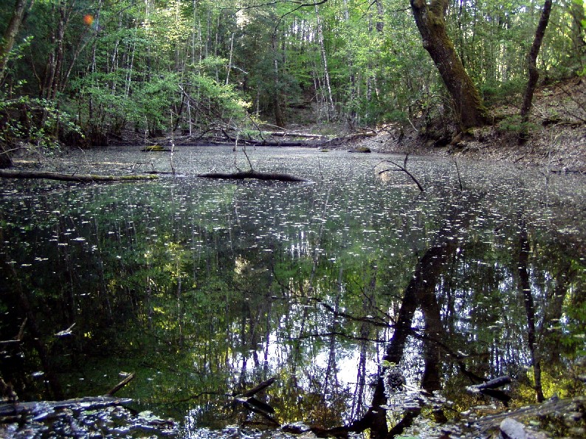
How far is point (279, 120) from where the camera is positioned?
39875 mm

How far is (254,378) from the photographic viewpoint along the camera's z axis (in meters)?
2.54

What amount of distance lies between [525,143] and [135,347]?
1491cm

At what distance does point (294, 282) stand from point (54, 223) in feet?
13.3

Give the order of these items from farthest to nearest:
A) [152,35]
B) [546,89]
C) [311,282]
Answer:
[152,35] > [546,89] > [311,282]

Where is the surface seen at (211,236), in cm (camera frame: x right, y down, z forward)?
(-99, 21, 589)

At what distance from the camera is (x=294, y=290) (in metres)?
3.95

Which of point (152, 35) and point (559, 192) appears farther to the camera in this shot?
point (152, 35)

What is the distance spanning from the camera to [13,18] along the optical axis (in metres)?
9.69

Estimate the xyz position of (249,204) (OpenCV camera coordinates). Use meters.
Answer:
(-0.75, -0.25, 8.22)

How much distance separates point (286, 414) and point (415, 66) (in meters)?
19.4

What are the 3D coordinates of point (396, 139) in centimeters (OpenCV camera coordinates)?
(495, -384, 2309)

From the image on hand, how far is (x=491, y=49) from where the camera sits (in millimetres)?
18016

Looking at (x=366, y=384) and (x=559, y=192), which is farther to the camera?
(x=559, y=192)

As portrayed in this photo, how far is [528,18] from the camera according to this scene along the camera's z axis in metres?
17.5

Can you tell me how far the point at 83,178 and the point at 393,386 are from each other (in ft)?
29.9

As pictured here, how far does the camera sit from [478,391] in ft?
7.73

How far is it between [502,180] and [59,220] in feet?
29.4

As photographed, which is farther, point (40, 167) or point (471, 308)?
point (40, 167)

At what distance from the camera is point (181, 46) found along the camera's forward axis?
3231 centimetres

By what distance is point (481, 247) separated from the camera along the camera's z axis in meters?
5.21

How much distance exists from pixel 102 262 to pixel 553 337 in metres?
3.88

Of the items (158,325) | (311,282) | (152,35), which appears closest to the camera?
(158,325)
